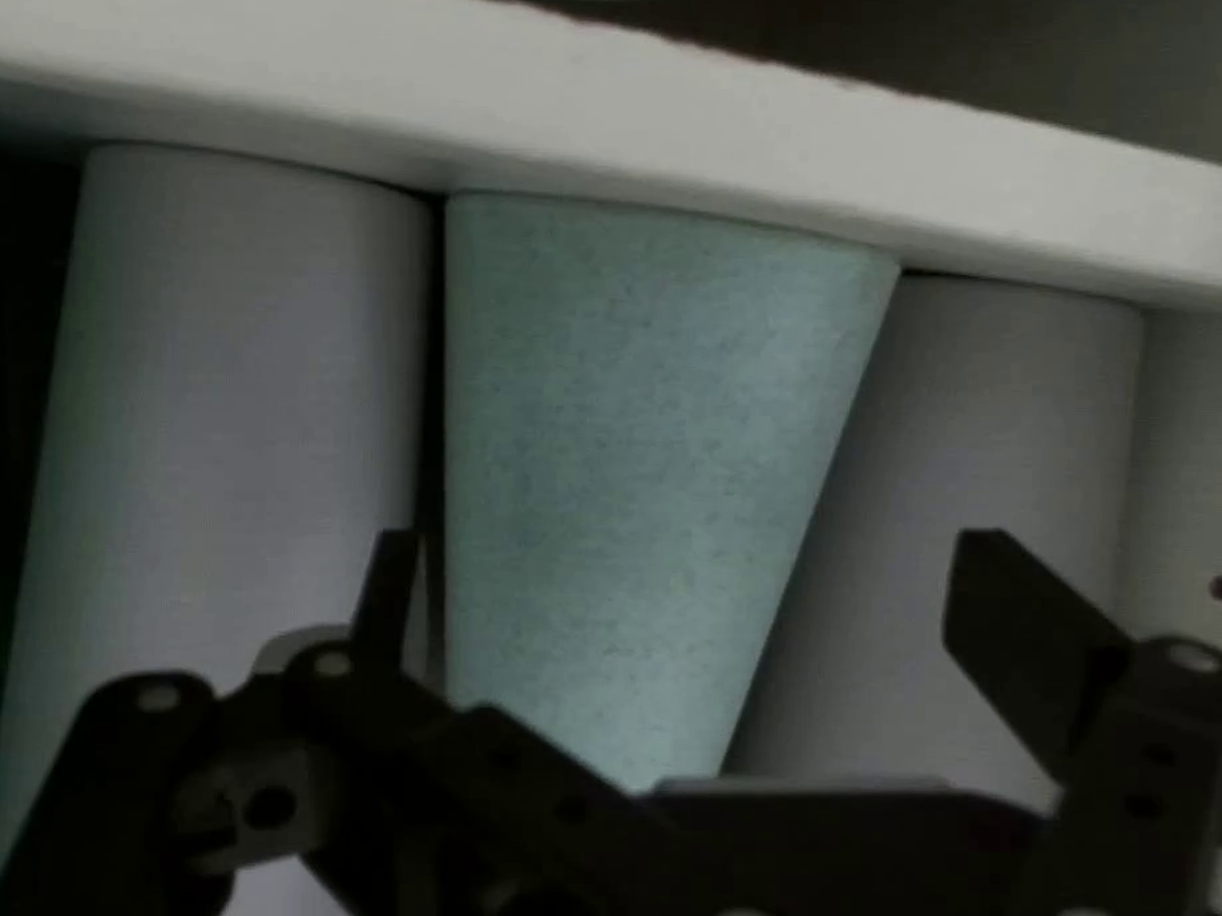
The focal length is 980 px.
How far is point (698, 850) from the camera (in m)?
0.078
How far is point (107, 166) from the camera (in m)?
0.182
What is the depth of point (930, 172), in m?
0.139
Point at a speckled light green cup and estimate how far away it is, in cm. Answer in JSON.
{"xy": [662, 333], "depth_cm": 15.7}
